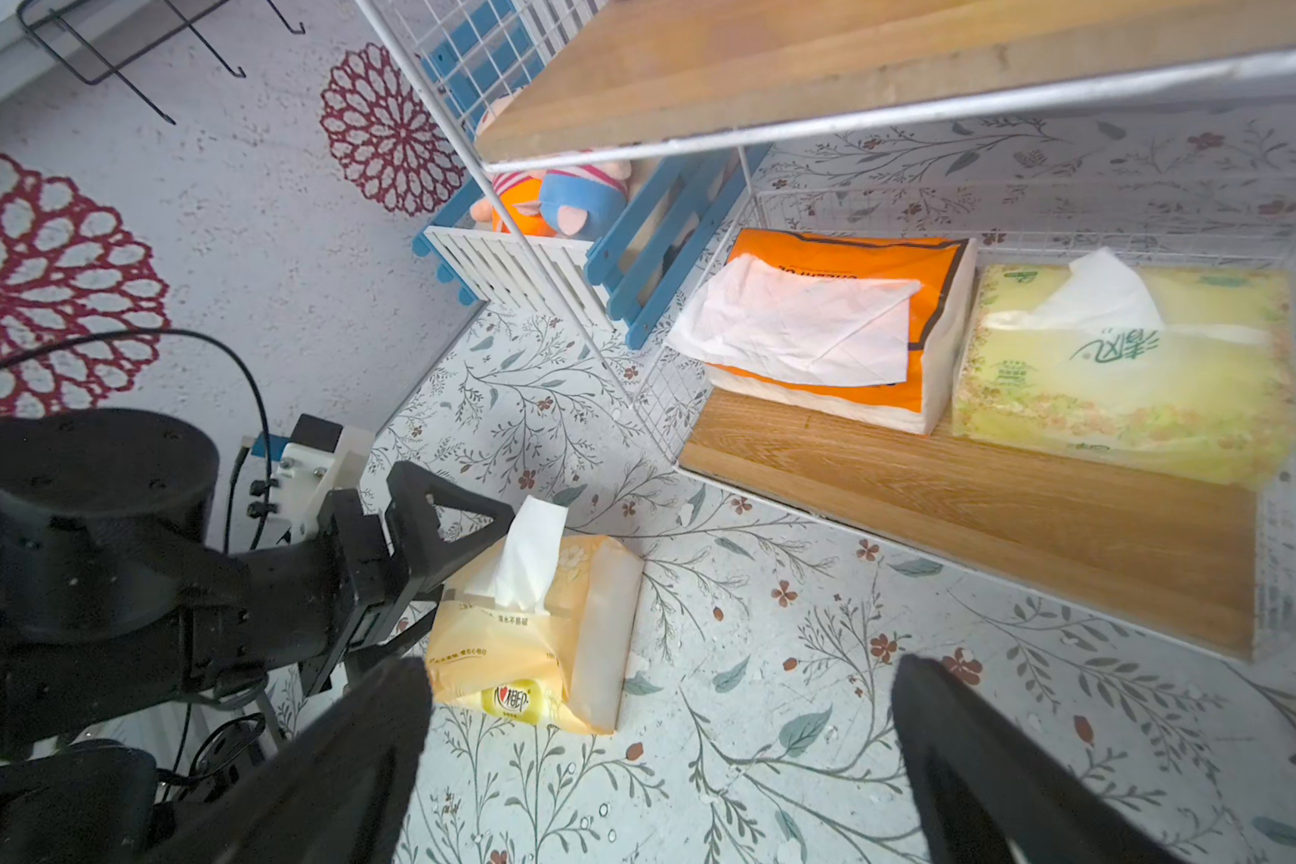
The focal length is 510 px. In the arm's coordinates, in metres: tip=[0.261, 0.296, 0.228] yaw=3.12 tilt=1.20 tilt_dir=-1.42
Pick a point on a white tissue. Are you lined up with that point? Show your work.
White tissue: at (1101, 298)
Spot straight below the gripper: (838, 799)
Offset right in the image ≈ 0.174 m
Offset up in the image ≈ 0.174 m
Image right, in the arm's axes = (cos(yaw), sin(yaw)) = (cos(3.12), sin(3.12)) = (-1.000, 0.022)
Image up, in the arm's axes = (-sin(yaw), cos(yaw)) = (-0.022, -1.000)
Move = offset right · image right + offset up · image up = 0.174 · (-1.000, 0.022) + 0.174 · (-0.022, -1.000) = (-0.178, -0.170) m
New position = tip + move = (0.261, 0.296) + (-0.178, -0.170) = (0.083, 0.126) m
Distance to move = √((-0.178)² + (-0.170)²) = 0.246 m
Lined up (within 0.02 m)? 0.246 ≥ 0.02, so no
